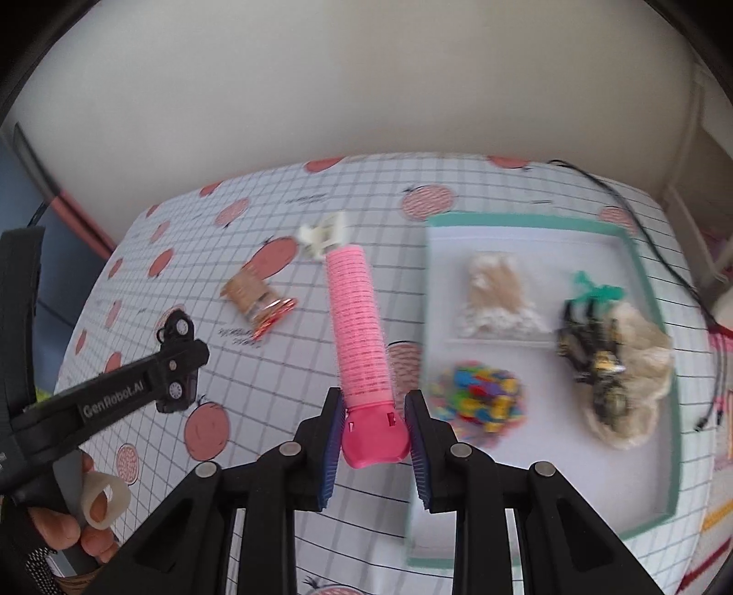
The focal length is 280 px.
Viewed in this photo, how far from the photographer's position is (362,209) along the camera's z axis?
333 mm

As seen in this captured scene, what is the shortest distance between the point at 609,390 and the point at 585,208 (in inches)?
10.00

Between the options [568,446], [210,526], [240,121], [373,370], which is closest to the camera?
[210,526]

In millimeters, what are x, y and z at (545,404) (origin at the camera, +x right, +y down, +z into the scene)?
(135, 64, 183)

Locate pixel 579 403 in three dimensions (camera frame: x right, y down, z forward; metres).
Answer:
(0.167, 0.065, 0.174)

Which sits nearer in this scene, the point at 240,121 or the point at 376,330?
the point at 376,330

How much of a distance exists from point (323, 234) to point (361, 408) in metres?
0.227

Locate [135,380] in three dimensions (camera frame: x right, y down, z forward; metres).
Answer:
(-0.100, 0.024, 0.087)

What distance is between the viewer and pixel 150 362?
0.325 feet

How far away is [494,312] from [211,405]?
283 mm

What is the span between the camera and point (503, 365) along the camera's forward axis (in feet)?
0.673

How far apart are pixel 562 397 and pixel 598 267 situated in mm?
150

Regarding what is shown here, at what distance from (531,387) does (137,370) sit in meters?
0.250

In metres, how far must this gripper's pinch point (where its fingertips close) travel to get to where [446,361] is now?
0.106

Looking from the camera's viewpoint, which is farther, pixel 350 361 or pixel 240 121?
pixel 240 121

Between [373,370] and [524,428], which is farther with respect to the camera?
[524,428]

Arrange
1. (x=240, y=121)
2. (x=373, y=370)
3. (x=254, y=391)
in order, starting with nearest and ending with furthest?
1. (x=373, y=370)
2. (x=254, y=391)
3. (x=240, y=121)

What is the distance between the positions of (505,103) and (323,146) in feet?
1.127

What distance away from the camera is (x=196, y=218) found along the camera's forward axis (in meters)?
0.456

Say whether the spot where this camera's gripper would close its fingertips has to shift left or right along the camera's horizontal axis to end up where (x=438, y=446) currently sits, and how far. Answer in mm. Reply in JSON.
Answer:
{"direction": "right", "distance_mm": 21}

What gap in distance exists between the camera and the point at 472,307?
0.725 ft

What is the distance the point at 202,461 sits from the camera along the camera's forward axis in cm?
22.7

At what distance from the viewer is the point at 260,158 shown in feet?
1.683

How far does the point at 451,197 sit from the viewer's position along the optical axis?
1.023ft

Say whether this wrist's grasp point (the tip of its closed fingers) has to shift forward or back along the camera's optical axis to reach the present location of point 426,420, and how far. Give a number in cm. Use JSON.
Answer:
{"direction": "back", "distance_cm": 3.3}

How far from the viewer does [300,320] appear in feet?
0.906

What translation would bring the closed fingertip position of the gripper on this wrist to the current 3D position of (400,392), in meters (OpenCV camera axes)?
(0.022, 0.019, 0.092)
